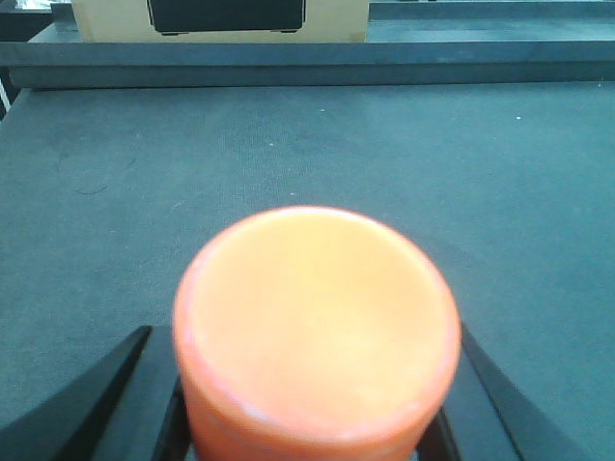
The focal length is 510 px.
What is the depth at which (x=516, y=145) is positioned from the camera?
77.2cm

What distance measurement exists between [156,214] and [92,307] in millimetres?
147

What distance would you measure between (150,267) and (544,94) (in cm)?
71.4

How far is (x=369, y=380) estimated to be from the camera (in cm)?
7.7

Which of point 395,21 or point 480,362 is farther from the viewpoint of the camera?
point 395,21

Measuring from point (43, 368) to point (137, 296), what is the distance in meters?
0.11

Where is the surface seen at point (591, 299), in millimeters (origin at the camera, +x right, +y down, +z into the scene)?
(299, 73, 558)

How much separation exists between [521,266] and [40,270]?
52.8cm

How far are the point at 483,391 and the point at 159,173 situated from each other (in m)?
0.65

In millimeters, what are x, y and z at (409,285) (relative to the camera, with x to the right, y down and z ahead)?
(17, 9, 89)

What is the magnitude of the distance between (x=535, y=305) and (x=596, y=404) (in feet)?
0.37

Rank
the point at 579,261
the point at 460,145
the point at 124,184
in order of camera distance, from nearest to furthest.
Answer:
1. the point at 579,261
2. the point at 124,184
3. the point at 460,145

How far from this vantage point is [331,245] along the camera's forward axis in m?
0.09

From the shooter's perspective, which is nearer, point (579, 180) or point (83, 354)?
point (83, 354)

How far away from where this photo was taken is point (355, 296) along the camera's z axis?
0.287 feet

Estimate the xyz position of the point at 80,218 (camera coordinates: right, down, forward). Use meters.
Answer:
(-0.274, -0.015, 0.615)

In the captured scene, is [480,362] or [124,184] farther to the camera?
[124,184]

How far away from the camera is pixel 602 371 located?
1.618 feet

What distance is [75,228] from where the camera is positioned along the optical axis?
0.60 m

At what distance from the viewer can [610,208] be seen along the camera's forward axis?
2.209ft

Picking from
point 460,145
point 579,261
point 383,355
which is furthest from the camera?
point 460,145

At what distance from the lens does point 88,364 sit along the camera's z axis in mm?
469

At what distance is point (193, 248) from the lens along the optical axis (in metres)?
0.58
